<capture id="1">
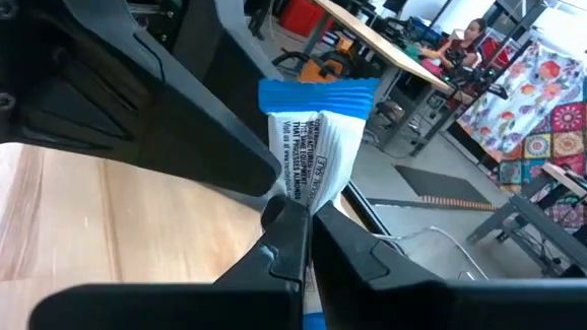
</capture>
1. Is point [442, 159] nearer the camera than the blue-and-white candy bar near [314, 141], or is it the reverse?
the blue-and-white candy bar near [314, 141]
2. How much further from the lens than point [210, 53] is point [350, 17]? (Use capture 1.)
319 centimetres
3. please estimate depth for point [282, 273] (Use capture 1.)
6 centimetres
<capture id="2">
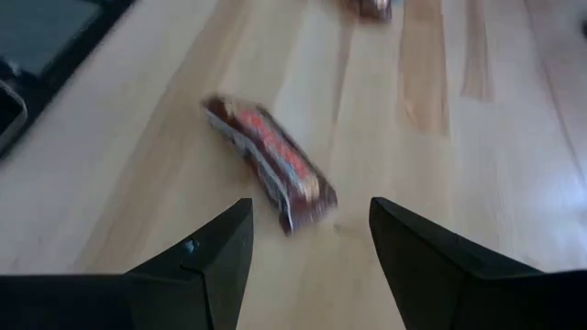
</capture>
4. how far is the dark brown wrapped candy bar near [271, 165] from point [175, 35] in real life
15 centimetres
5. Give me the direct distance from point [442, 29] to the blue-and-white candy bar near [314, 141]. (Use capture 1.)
470 centimetres
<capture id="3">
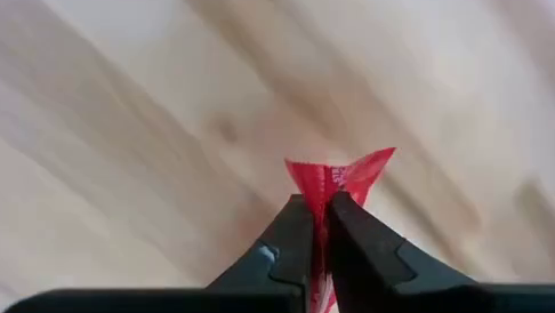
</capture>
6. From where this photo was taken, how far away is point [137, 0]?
12 centimetres
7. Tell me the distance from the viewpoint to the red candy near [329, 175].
10 centimetres
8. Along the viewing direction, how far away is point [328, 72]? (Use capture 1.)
302 centimetres
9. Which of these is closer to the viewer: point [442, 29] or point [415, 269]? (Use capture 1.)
point [415, 269]
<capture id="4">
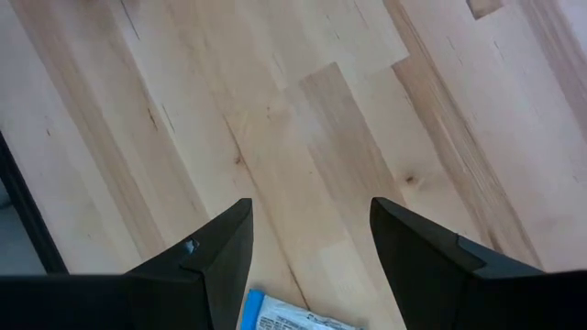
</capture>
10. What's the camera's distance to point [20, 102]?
25 centimetres
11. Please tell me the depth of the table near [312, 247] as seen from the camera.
22 centimetres
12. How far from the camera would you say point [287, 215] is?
22 centimetres
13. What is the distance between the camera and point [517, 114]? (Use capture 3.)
15 centimetres
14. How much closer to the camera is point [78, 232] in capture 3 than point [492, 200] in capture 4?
5 centimetres
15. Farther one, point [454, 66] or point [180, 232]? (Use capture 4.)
point [180, 232]
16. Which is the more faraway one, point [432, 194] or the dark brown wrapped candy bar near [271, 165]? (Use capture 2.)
point [432, 194]
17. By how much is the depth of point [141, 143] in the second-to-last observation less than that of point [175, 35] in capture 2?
10 centimetres
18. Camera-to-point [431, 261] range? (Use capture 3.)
7 centimetres
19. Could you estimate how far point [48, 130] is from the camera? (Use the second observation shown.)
18 centimetres
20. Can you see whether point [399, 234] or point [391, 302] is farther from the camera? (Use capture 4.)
point [391, 302]
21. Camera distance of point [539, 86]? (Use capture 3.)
15 centimetres
